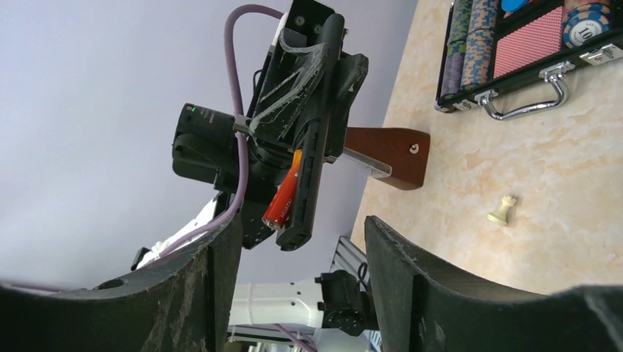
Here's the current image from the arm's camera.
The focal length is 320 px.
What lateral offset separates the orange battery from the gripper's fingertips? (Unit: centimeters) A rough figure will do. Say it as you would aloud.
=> one centimetre to the left
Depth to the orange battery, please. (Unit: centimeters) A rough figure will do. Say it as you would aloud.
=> fifteen centimetres
